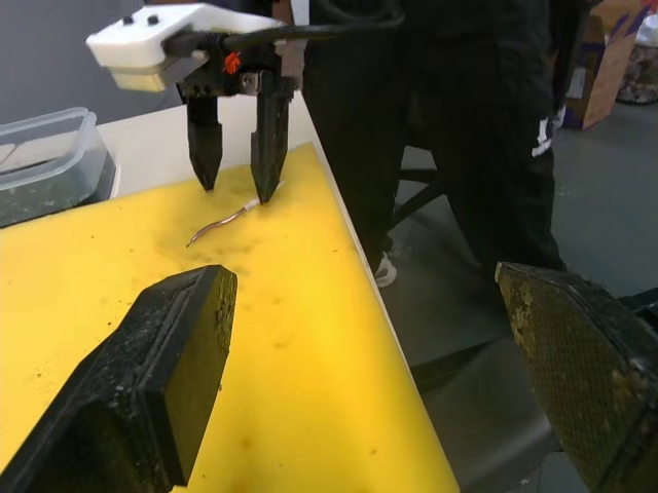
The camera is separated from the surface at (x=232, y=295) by ten centimetres.
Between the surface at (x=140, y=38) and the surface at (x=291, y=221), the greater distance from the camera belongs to the surface at (x=291, y=221).
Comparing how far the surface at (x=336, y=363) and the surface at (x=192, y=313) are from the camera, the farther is the surface at (x=336, y=363).
